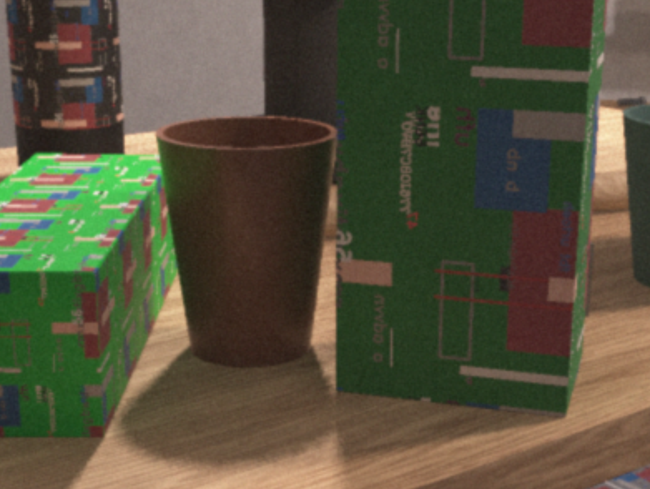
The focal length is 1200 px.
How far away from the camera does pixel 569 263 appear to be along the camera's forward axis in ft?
1.46

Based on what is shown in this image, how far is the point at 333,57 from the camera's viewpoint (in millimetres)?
847

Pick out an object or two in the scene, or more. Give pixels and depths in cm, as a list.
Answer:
- box [37, 301]: 43.1 cm

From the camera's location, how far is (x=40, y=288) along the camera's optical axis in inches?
16.90

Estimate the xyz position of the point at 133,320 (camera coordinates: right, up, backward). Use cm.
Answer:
(-8.1, -3.2, -50.8)

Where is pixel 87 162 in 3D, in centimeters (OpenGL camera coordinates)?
(-12.0, 4.1, -60.8)

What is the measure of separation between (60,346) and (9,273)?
32mm

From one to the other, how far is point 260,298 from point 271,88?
0.39 metres

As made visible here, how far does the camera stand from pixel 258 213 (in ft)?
1.60

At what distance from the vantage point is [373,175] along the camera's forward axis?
459 millimetres

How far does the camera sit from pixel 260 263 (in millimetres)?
495

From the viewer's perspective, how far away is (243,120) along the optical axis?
54.7 centimetres

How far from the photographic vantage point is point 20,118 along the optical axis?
841mm
